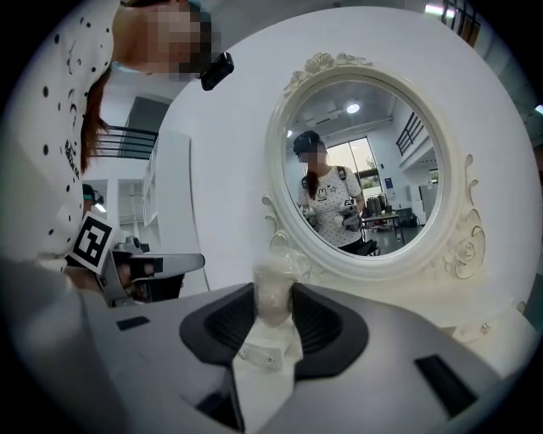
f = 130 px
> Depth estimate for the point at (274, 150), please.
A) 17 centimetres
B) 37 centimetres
B)
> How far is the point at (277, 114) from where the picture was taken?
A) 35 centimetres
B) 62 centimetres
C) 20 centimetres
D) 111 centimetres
A)
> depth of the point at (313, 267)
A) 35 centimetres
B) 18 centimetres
A)
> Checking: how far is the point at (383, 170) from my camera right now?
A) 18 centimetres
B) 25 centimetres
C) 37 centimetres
B)
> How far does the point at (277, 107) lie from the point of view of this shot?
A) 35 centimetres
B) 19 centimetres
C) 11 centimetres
A)
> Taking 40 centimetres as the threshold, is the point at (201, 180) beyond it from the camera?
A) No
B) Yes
B)
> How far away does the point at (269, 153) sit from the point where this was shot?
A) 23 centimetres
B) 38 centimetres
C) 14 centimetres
B)
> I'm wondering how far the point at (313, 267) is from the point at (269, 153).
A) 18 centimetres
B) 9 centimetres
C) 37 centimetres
C)
